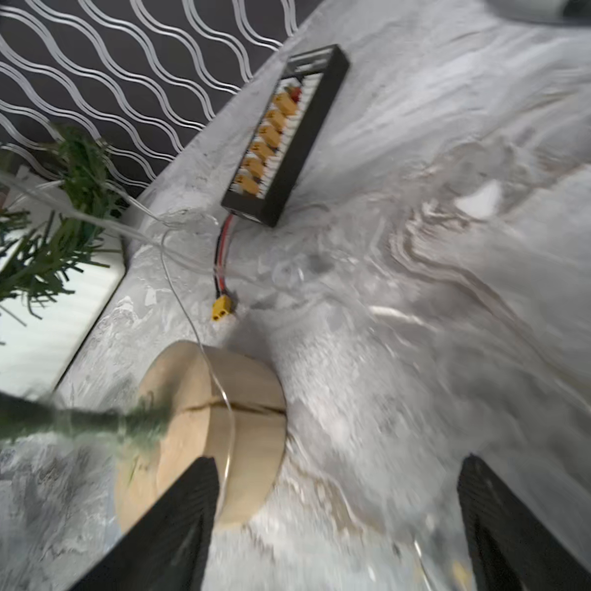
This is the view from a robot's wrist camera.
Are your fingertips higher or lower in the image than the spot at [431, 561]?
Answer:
higher
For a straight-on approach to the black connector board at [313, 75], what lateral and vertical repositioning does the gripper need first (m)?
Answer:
left: 0.027 metres; up: 0.114 metres
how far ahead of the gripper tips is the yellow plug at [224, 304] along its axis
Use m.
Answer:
0.162 metres
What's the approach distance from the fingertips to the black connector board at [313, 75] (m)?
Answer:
0.251 metres
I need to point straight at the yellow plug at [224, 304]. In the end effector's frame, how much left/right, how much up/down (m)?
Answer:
left: 0.094 metres; down: 0.037 metres
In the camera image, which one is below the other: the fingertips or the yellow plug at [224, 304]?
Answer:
the fingertips
